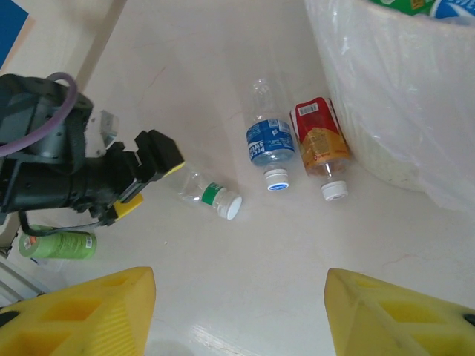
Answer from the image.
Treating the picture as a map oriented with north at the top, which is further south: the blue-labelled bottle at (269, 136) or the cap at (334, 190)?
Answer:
the cap
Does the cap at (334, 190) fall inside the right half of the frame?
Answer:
yes
